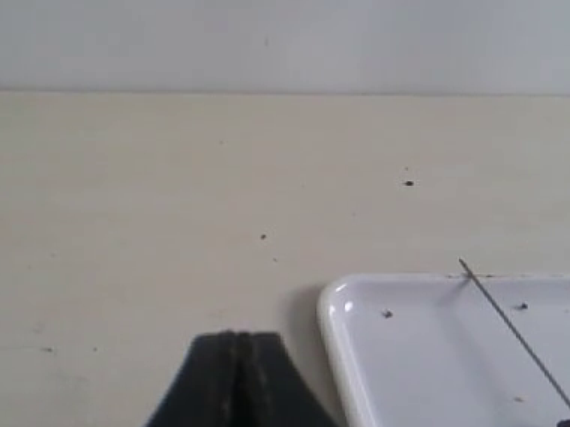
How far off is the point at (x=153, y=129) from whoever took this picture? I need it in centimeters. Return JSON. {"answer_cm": 51.9}
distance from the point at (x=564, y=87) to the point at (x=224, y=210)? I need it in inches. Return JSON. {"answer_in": 14.0}
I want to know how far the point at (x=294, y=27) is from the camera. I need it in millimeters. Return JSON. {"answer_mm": 551}
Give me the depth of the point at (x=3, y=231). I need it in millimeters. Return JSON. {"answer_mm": 414}
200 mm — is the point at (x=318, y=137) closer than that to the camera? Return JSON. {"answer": false}
